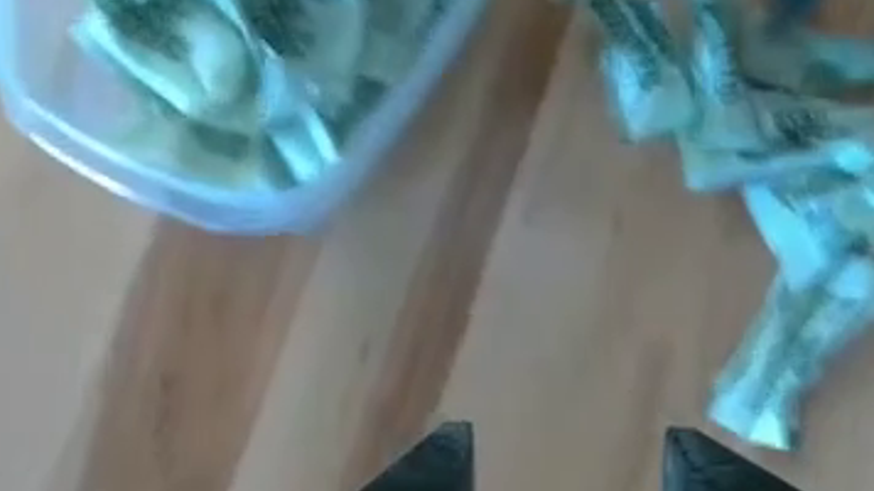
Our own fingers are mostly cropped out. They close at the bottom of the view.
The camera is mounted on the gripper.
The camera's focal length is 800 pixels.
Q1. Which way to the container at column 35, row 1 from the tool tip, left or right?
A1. To bring the tool in line with the container at column 35, row 1, nudge it left.

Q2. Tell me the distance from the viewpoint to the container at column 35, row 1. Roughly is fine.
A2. Along the camera's viewing axis, the container at column 35, row 1 is 19 centimeters out.

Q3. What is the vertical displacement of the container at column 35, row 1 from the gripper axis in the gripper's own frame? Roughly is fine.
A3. Relative to where the jaws point in the wrist view, the container at column 35, row 1 is 7 centimeters up.

